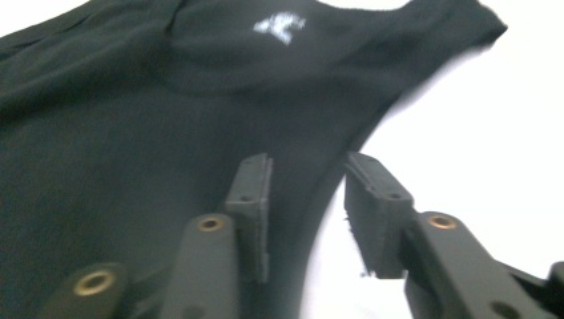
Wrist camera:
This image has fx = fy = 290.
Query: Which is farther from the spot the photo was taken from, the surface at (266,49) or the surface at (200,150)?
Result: My answer is the surface at (266,49).
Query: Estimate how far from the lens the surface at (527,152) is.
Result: That's 14.2 cm.
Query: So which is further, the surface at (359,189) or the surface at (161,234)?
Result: The surface at (161,234) is the farther one.
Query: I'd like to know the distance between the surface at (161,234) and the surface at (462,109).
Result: It's about 15.9 cm.
